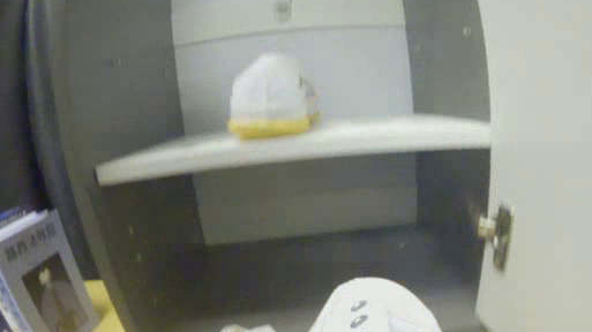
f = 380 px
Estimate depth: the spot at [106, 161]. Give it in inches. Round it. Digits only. 12
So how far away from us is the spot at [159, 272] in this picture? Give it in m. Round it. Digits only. 0.37
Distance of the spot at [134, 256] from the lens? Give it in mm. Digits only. 320
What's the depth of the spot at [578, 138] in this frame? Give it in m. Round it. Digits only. 0.18
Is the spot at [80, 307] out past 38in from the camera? no
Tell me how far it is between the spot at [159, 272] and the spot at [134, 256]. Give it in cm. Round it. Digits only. 6
